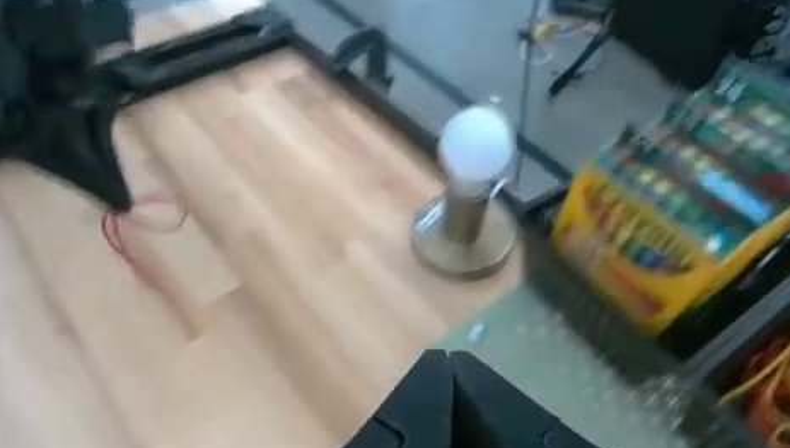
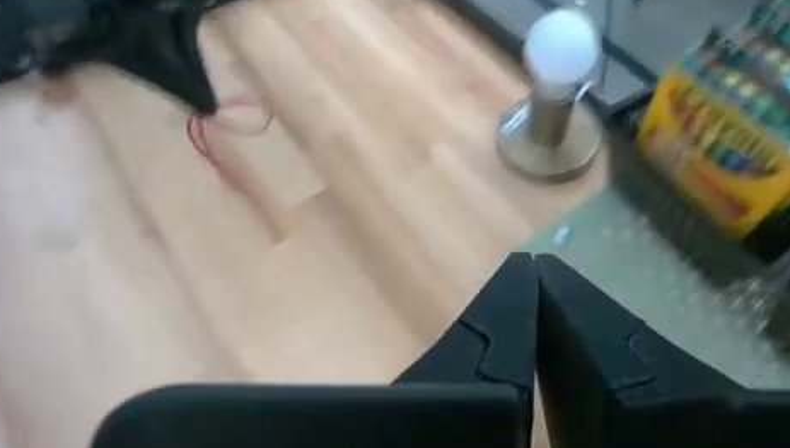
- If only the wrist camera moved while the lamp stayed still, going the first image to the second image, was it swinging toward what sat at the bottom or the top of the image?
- The bottom
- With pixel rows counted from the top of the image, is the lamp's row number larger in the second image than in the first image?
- No
